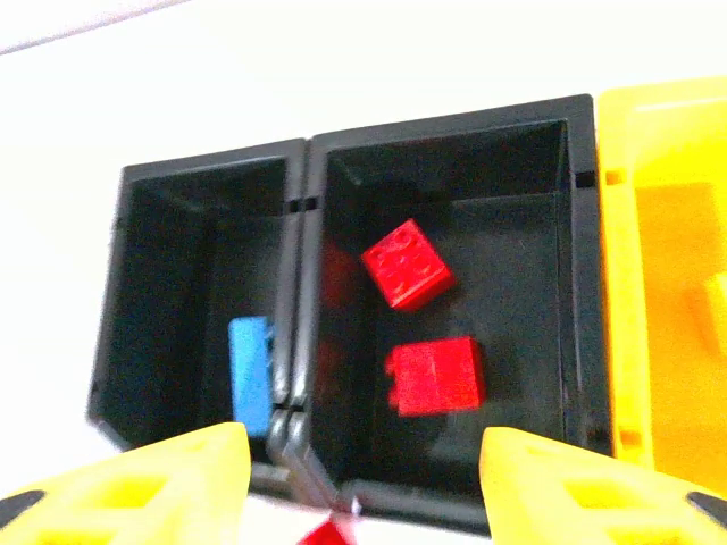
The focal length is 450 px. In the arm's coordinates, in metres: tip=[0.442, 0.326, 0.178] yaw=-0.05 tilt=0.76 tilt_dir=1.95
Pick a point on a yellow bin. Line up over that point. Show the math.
Yellow bin: pixel (665, 228)
Where the gripper would land: (477, 414)
Gap right in the picture: about 0.096 m
Gap up in the picture: about 0.089 m
Picture right, in the arm's axes = (cos(yaw), sin(yaw)) = (cos(-0.05), sin(-0.05)) = (0.999, -0.050)
Picture up, in the arm's axes = (-sin(yaw), cos(yaw)) = (0.050, 0.999)
Move = gap right * picture right + gap up * picture up = 0.096 * (0.999, -0.050) + 0.089 * (0.050, 0.999) = (0.100, 0.084) m
Target = tip + move = (0.442, 0.326) + (0.100, 0.084) = (0.542, 0.410) m
Distance to move = sqrt(0.100^2 + 0.084^2) = 0.131 m
Lined up to begin with (within 0.02 m)? 0.131 >= 0.02, so no
